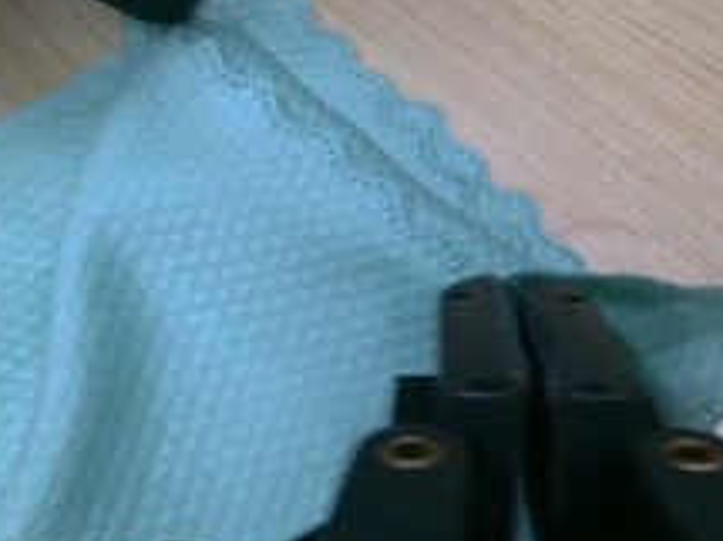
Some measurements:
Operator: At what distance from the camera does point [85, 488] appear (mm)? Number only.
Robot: 101
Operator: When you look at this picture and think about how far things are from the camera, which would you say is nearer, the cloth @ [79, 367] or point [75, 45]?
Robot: cloth @ [79, 367]
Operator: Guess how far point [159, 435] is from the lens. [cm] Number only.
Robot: 10.4
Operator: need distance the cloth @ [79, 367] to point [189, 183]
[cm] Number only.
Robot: 3.6
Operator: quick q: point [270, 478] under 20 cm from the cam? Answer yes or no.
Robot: Yes.
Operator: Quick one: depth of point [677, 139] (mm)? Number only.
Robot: 135
